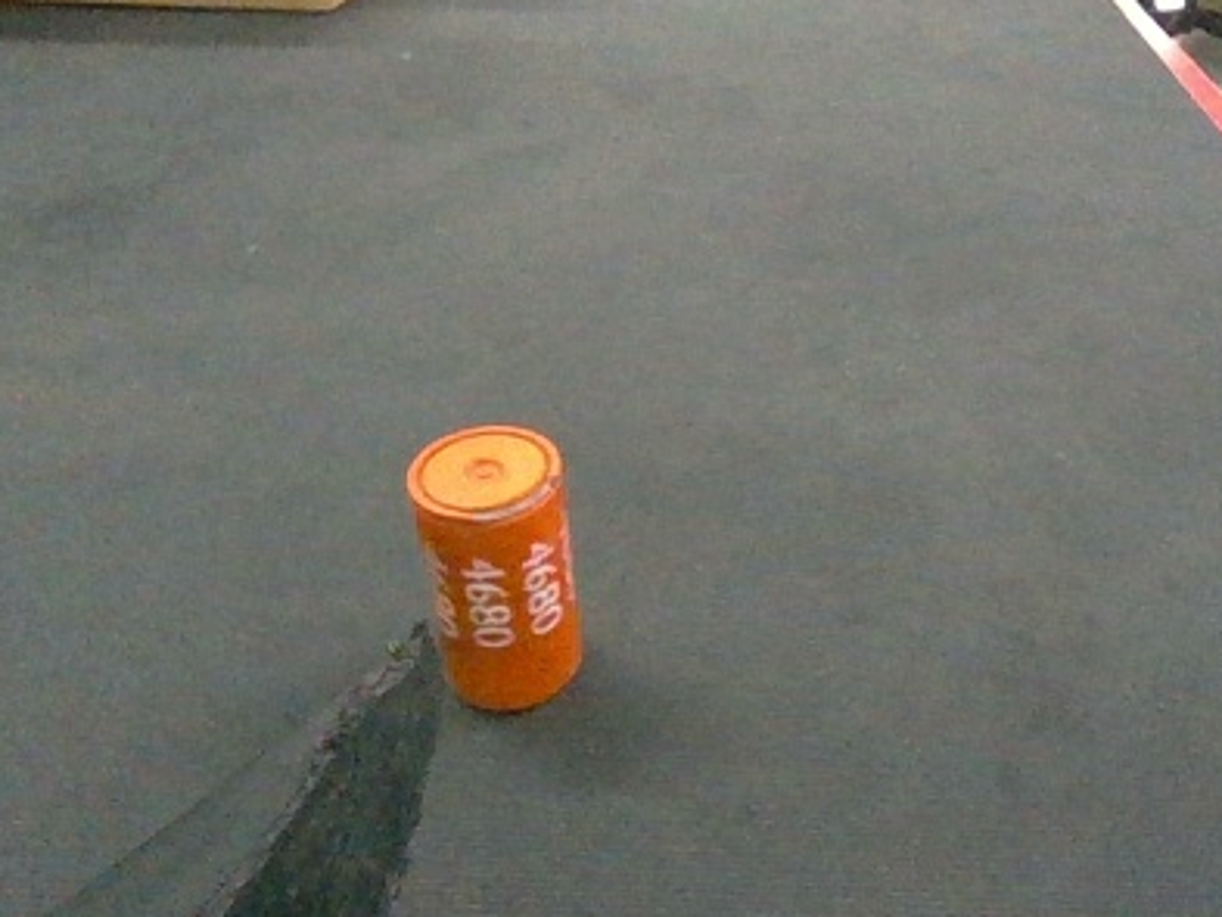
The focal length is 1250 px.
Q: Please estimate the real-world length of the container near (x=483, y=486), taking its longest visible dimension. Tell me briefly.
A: Probably 8.9 centimeters.
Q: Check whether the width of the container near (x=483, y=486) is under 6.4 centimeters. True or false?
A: True.
